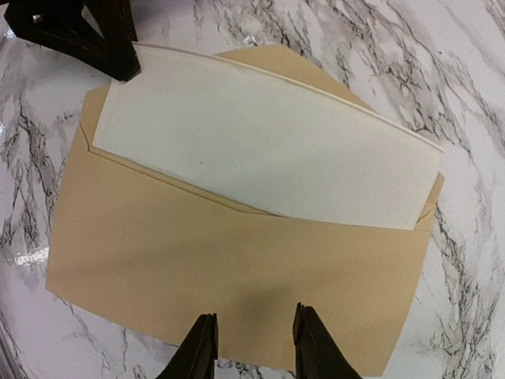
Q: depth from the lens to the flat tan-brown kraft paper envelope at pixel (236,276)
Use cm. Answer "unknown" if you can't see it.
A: ~13 centimetres
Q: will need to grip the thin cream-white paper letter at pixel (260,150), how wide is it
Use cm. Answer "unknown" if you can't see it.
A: ~6 centimetres
